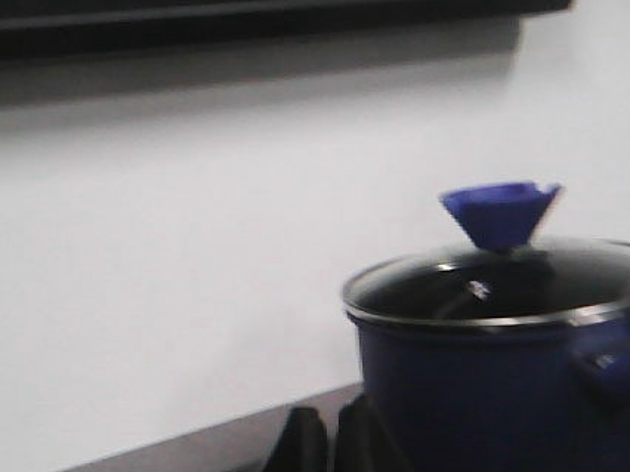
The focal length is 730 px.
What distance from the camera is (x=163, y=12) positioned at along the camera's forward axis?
19.72 inches

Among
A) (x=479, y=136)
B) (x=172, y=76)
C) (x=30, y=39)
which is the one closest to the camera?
(x=30, y=39)

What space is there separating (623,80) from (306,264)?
1.209 ft

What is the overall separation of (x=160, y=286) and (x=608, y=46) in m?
0.481

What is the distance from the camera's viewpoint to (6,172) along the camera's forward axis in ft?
1.773

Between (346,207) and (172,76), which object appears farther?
(346,207)

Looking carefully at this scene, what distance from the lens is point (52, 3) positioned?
19.18 inches

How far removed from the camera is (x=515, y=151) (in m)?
0.688

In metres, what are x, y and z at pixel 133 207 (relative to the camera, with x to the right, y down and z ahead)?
(-0.141, -0.022, 0.574)

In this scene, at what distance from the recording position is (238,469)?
51.9 centimetres

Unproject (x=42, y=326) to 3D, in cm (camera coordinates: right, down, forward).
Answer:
(-20.7, 6.9, 56.0)

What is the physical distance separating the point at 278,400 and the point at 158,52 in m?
0.307

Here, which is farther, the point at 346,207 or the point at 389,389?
the point at 346,207

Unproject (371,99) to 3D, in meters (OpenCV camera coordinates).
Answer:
(0.049, -0.118, 0.633)

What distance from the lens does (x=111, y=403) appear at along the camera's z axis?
0.585 metres

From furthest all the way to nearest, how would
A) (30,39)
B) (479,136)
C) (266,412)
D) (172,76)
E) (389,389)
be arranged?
(479,136), (266,412), (172,76), (30,39), (389,389)

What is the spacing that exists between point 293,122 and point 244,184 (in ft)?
0.218

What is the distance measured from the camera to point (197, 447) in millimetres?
567

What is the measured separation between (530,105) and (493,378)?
43.8 centimetres

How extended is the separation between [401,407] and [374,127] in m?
0.343

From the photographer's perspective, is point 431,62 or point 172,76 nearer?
point 172,76

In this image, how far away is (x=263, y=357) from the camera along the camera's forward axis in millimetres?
628

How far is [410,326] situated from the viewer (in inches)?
12.90
